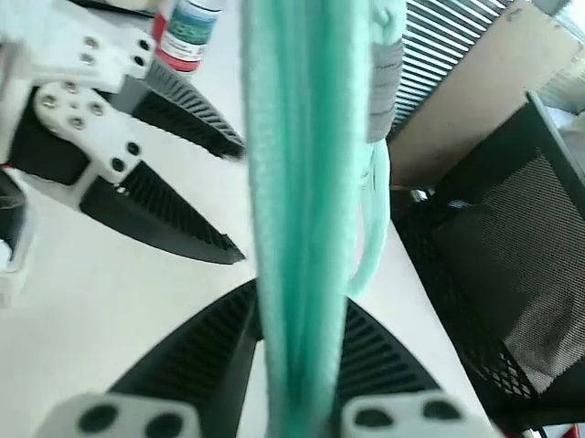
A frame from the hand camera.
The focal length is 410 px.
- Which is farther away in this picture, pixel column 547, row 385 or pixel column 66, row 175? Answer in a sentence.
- It would be pixel column 547, row 385.
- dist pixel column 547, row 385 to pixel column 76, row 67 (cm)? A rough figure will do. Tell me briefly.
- About 81 centimetres.
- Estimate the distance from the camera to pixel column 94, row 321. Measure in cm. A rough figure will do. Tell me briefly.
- Maybe 34 centimetres.
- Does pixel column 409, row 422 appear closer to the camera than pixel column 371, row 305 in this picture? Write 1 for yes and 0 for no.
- 1
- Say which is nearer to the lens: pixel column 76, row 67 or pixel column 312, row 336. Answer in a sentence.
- That's pixel column 312, row 336.
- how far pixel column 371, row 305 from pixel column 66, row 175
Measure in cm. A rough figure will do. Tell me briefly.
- About 44 centimetres, straight-line.
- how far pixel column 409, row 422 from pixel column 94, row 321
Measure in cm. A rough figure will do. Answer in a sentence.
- They're about 33 centimetres apart.
